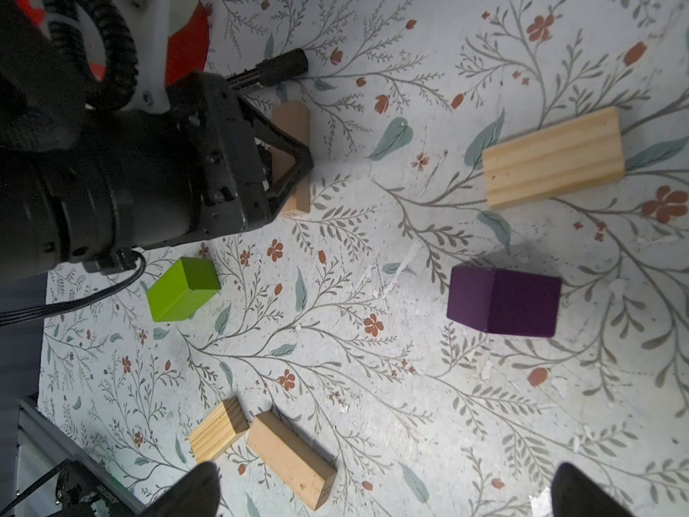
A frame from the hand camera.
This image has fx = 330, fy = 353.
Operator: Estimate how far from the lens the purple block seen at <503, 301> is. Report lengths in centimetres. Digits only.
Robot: 16
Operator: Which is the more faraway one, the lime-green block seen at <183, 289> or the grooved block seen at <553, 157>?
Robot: lime-green block
